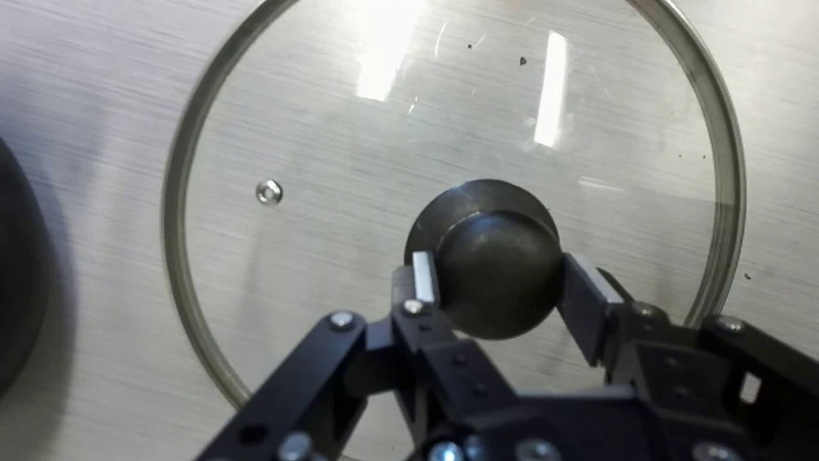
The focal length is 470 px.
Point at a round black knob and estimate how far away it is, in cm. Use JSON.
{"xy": [499, 276], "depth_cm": 15.5}
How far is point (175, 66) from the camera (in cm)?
26.8
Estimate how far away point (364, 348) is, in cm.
11.5
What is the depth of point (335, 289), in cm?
27.6
